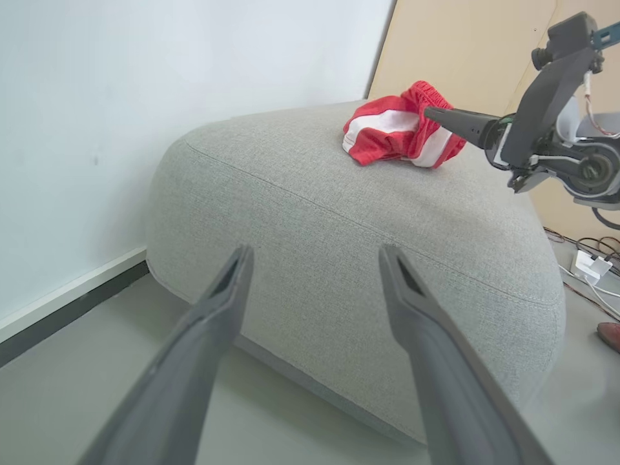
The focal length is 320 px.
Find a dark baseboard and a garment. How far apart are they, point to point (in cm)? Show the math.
Dark baseboard: at (15, 342), depth ~ 40.4 cm
Garment: at (390, 132), depth ~ 40.5 cm
Gap across the image ~ 56.7 cm
Depth gap = 40.5 - 40.4 = 0.1 cm
Straight-line distance = sqrt(gap across the image**2 + depth gap**2) = sqrt(56.7**2 + 0.1**2) = 56.7 cm
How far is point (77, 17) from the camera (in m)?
0.32
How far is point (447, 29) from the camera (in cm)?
123.5
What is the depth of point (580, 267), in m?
1.16
